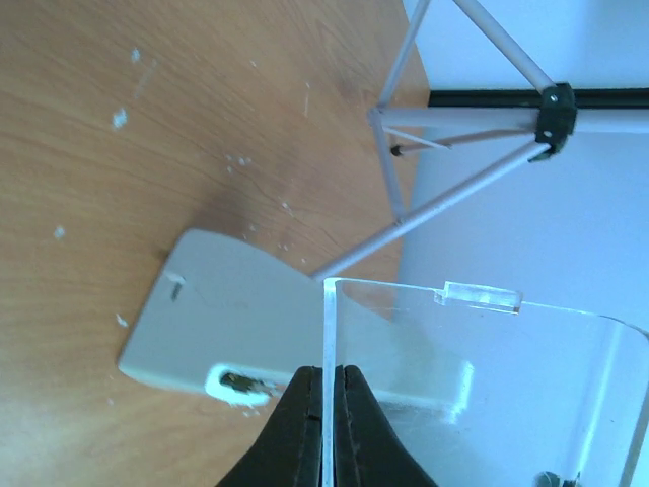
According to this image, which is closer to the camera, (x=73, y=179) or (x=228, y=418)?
(x=73, y=179)

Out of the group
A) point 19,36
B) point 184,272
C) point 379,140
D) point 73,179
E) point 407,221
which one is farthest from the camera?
point 379,140

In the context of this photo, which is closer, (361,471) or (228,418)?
(361,471)

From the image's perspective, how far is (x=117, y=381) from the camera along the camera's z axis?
9.75 inches

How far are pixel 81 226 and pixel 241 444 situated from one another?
27.8cm

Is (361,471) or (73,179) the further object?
(73,179)

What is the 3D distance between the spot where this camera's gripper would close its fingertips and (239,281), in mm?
161

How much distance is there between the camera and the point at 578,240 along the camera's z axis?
2.477ft

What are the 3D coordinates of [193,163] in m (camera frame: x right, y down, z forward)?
(-0.090, -0.057, 0.279)

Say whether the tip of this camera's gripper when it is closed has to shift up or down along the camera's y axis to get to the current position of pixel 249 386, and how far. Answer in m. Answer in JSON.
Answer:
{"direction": "down", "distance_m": 0.059}

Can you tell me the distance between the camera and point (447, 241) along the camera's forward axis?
84.4 cm

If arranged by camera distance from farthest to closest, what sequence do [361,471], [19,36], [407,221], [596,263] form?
1. [596,263]
2. [407,221]
3. [19,36]
4. [361,471]

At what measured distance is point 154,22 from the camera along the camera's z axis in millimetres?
234

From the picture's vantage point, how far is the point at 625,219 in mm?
731

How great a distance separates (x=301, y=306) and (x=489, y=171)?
0.758 feet

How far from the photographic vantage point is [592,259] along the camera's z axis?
741mm

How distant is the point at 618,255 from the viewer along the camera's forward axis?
72.7 centimetres

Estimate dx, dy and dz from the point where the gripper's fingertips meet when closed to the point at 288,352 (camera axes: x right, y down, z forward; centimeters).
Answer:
(-2.0, 2.5, 12.7)

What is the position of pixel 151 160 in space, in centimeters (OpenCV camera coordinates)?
(-10.6, -5.2, 24.7)

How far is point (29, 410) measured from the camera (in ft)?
0.665

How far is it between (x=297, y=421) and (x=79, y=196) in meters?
0.198

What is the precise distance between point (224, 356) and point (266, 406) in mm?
220

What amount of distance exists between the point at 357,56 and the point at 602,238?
0.589 metres

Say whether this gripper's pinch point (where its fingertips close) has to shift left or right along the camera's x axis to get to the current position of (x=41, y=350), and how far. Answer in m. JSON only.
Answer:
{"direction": "left", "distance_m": 0.147}

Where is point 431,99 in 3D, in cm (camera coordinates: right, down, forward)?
(24.6, -32.2, 88.0)

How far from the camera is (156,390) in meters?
0.278

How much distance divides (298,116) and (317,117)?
43mm
